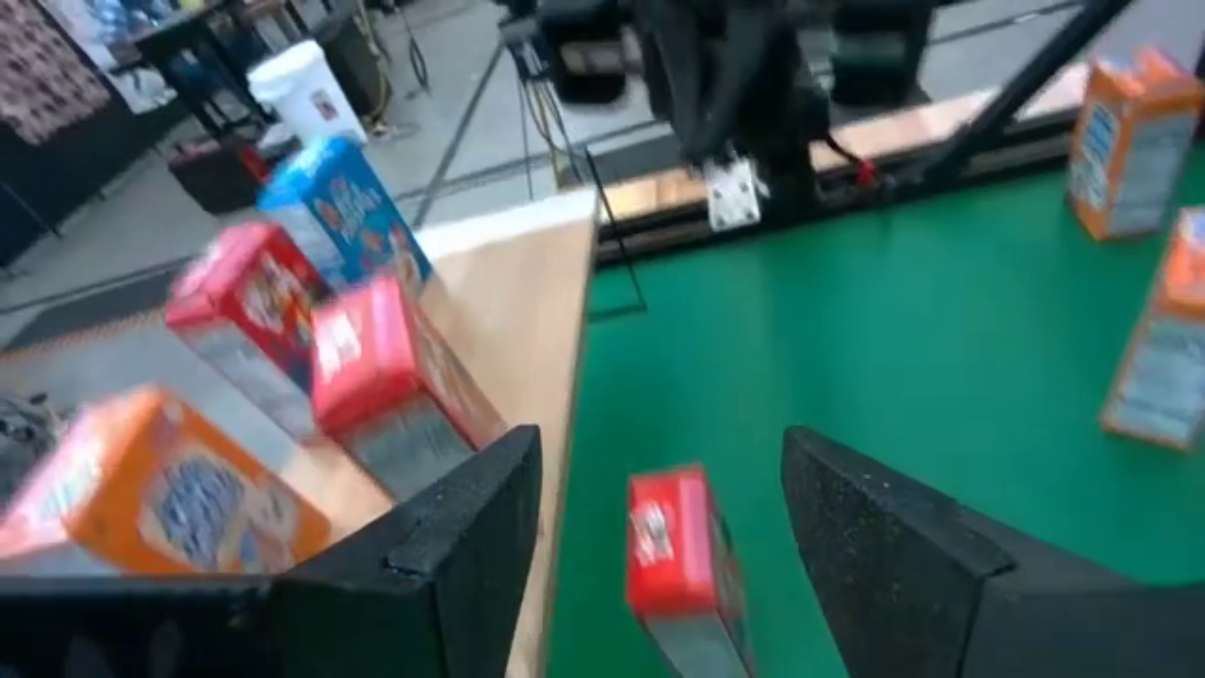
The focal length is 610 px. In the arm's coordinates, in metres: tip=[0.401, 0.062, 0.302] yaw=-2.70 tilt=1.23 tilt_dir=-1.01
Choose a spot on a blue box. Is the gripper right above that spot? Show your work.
Blue box: at (324, 196)
Going straight down, the gripper lands: below the picture
Gap right in the picture ≈ -0.219 m
Gap up in the picture ≈ 0.298 m
Picture right, in the arm's axes = (cos(yaw), sin(yaw)) = (cos(-2.70), sin(-2.70)) = (-0.904, -0.427)
Picture up, in the arm's axes = (-sin(yaw), cos(yaw)) = (0.427, -0.904)
Move = gap right * picture right + gap up * picture up = -0.219 * (-0.904, -0.427) + 0.298 * (0.427, -0.904) = (0.325, -0.176) m
Goal = tip + move = (0.401, 0.062) + (0.325, -0.176) = (0.726, -0.114) m
Length of the move = sqrt(0.325^2 + (-0.176)^2) = 0.370 m
Lined up (within 0.02 m)? 0.370 >= 0.02, so no
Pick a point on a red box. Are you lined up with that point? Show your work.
Red box: at (249, 290)
Going straight down, the gripper lands: below the picture
Gap right in the picture ≈ -0.231 m
Gap up in the picture ≈ 0.202 m
Picture right, in the arm's axes = (cos(yaw), sin(yaw)) = (cos(-2.70), sin(-2.70)) = (-0.904, -0.427)
Picture up, in the arm's axes = (-sin(yaw), cos(yaw)) = (0.427, -0.904)
Move = gap right * picture right + gap up * picture up = -0.231 * (-0.904, -0.427) + 0.202 * (0.427, -0.904) = (0.295, -0.084) m
Goal = tip + move = (0.401, 0.062) + (0.295, -0.084) = (0.696, -0.022) m
Length of the move = sqrt(0.295^2 + (-0.084)^2) = 0.307 m
Lined up (within 0.02 m)? 0.307 >= 0.02, so no
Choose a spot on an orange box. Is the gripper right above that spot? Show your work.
Orange box: at (147, 500)
Going straight down, the gripper lands: below the picture
Gap right in the picture ≈ -0.223 m
Gap up in the picture ≈ 0.073 m
Picture right, in the arm's axes = (cos(yaw), sin(yaw)) = (cos(-2.70), sin(-2.70)) = (-0.904, -0.427)
Picture up, in the arm's axes = (-sin(yaw), cos(yaw)) = (0.427, -0.904)
Move = gap right * picture right + gap up * picture up = -0.223 * (-0.904, -0.427) + 0.073 * (0.427, -0.904) = (0.233, 0.029) m
Goal = tip + move = (0.401, 0.062) + (0.233, 0.029) = (0.634, 0.091) m
Length of the move = sqrt(0.233^2 + 0.029^2) = 0.235 m
Lined up (within 0.02 m)? 0.235 >= 0.02, so no
